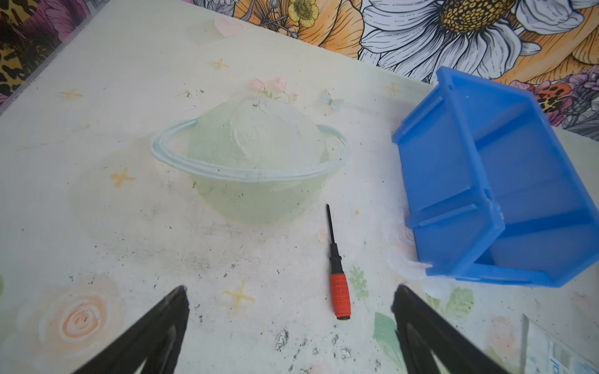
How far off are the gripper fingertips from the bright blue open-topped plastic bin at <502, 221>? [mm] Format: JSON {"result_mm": 219}
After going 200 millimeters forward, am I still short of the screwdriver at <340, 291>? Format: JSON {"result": false}
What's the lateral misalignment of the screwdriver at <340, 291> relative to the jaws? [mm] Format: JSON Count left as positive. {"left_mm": -53}
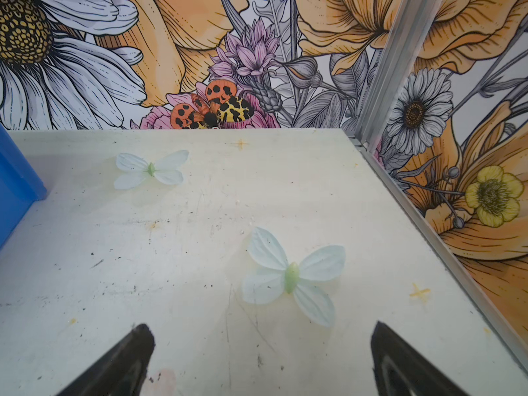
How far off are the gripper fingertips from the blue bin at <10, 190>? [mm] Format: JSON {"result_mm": 302}
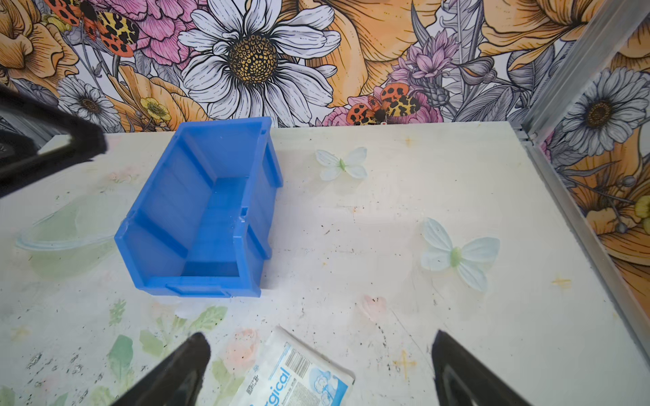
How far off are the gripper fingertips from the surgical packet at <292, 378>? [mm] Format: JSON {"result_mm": 210}
